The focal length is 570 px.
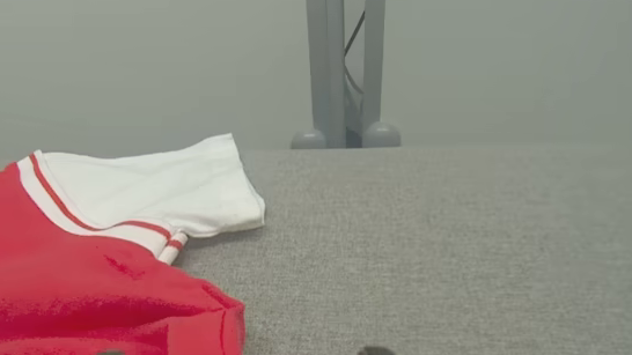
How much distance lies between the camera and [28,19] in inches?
23.08

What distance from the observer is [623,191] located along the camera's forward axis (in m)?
0.287

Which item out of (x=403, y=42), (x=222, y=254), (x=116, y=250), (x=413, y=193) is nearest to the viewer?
(x=116, y=250)

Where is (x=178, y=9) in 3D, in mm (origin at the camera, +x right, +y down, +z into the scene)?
(-133, -157, 583)

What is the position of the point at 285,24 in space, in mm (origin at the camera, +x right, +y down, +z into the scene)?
(-33, -141, 590)

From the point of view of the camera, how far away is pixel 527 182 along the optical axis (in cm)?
29.9

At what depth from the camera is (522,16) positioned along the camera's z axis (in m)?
0.579

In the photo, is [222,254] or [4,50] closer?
[222,254]

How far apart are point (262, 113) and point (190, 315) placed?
464mm

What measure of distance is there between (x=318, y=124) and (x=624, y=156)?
358 millimetres

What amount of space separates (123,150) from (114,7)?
0.152m

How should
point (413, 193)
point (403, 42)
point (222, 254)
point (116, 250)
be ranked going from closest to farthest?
point (116, 250) → point (222, 254) → point (413, 193) → point (403, 42)

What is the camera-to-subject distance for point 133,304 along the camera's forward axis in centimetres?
18.8

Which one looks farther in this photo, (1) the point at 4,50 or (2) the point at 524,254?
(1) the point at 4,50

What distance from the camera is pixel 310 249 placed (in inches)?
9.83

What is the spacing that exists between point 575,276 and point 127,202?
20.1cm

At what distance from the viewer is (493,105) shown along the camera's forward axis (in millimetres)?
623

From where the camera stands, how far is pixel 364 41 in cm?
60.3

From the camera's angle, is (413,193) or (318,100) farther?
(318,100)

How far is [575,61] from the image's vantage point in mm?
595

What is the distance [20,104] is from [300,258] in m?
0.517

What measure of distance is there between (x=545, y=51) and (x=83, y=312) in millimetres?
519

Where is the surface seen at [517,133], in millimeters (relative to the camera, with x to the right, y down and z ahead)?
(200, -40, 634)
